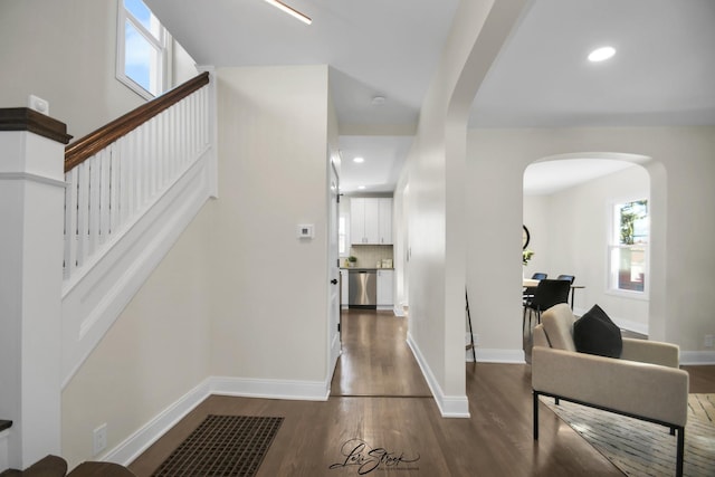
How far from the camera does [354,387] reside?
294cm

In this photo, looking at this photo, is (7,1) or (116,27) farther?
(116,27)

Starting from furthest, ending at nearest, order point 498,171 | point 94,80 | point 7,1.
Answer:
point 498,171, point 94,80, point 7,1

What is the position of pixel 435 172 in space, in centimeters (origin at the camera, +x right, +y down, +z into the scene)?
(68, -58, 289)

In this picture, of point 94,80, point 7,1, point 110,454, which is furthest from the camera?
point 94,80

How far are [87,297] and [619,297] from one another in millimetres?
7489

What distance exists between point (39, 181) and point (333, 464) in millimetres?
1921

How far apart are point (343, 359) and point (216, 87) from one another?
3017mm

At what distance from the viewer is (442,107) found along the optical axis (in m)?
2.57

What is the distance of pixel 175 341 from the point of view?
91.5 inches

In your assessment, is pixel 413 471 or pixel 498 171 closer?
pixel 413 471

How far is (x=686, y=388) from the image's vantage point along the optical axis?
177 cm

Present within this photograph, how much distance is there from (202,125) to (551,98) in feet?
10.6

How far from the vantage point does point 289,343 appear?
9.04 ft

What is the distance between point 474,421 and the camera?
238 cm

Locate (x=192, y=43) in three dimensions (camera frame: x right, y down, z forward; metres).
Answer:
(-1.27, -1.51, 2.54)

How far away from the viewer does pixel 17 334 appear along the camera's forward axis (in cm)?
115

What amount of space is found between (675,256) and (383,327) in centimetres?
380

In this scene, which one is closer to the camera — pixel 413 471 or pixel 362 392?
pixel 413 471

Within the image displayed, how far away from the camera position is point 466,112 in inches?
95.1

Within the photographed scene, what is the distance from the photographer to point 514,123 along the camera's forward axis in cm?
374

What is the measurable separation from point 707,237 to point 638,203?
2.07 metres

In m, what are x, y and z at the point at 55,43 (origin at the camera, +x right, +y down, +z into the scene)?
(-2.21, -1.43, 2.40)
